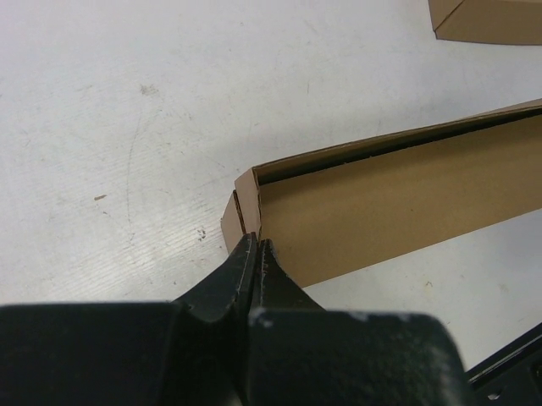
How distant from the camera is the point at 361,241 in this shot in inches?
7.91

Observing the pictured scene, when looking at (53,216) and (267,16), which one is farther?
(267,16)

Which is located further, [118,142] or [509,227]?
[509,227]

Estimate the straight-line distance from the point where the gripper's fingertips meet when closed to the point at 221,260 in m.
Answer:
0.210

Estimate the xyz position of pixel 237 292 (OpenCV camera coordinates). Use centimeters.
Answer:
(-0.8, 2.2, 8.5)

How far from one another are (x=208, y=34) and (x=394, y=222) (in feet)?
1.047

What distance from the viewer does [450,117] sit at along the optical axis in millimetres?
424

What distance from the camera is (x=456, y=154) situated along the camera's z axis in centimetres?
21.5

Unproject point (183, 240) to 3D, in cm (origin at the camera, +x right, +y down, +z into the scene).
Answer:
(-9.0, 3.5, 34.8)

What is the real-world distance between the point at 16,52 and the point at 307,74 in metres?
0.320

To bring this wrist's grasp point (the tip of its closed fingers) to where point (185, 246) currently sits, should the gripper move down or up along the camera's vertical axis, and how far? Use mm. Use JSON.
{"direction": "down", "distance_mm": 24}

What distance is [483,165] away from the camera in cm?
21.6

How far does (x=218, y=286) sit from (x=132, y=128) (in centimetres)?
31.8

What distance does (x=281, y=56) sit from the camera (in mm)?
401

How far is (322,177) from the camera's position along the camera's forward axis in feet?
0.670

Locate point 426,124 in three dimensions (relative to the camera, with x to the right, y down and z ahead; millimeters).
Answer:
(198, -103, 416)

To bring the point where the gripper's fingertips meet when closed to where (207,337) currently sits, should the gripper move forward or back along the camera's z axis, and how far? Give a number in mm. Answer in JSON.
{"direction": "back", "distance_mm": 104}

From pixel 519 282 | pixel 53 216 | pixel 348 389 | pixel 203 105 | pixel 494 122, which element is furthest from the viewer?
pixel 519 282

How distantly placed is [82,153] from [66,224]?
75 millimetres

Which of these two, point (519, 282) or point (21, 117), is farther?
point (519, 282)

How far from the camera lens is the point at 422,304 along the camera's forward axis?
0.377 m

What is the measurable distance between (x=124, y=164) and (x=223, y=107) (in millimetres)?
126

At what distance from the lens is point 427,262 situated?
38.7 centimetres

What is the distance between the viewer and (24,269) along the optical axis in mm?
320

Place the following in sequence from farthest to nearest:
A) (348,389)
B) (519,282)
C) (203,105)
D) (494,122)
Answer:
1. (519,282)
2. (203,105)
3. (494,122)
4. (348,389)

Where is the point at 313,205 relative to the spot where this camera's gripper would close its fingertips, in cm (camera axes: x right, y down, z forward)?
(3.2, -1.8, 5.2)
